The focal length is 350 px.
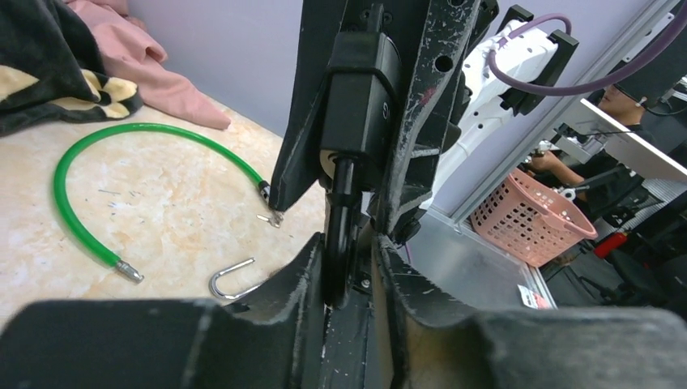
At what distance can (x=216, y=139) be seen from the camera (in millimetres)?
661

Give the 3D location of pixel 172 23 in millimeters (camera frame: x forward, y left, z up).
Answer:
(763, 390, 376)

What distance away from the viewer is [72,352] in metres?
0.032

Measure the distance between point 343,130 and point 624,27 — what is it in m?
0.818

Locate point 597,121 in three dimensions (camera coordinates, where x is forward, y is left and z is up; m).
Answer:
(0.878, -0.629, 0.186)

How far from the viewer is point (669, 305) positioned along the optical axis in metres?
2.607

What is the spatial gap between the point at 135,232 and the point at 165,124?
10.21 inches

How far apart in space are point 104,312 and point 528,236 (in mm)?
1009

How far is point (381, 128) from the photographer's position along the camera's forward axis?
0.438 ft

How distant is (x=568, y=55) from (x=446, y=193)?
0.516 metres

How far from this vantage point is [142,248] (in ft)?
1.382

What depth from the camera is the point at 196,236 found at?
47.6cm

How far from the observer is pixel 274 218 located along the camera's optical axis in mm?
585

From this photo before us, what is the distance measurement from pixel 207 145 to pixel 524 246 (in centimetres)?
81.7

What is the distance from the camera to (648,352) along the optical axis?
0.111 ft

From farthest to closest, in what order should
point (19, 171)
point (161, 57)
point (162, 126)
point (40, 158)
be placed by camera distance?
point (161, 57)
point (162, 126)
point (40, 158)
point (19, 171)

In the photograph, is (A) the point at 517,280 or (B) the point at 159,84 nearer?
(B) the point at 159,84

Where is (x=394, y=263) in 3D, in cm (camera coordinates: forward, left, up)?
(10.8, -1.4, -2.1)

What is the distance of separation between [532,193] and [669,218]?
417.7cm

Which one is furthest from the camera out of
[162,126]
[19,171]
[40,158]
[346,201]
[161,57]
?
[161,57]

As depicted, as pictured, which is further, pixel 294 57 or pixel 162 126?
pixel 294 57

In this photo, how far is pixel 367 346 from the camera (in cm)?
48.4

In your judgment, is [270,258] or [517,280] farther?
[517,280]
